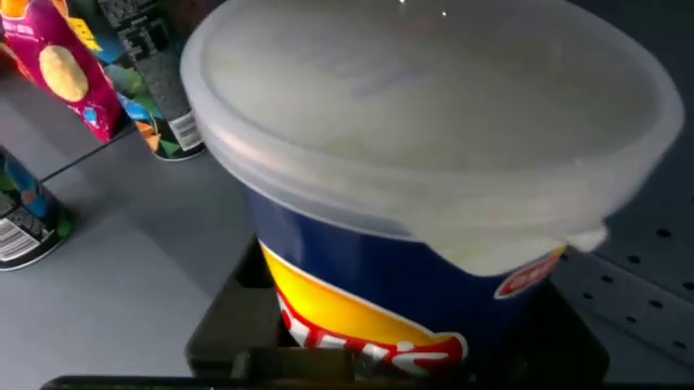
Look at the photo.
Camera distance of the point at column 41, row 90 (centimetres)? The camera is 44.7 centimetres from the point at column 41, row 90.
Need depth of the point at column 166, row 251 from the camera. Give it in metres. 0.273 metres.
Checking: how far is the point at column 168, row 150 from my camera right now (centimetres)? It's about 32.3 centimetres away.
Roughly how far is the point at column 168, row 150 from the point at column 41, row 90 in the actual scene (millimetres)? Estimated: 270 millimetres.
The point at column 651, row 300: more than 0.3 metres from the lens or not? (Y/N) N
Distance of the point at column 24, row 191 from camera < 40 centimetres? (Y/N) Y
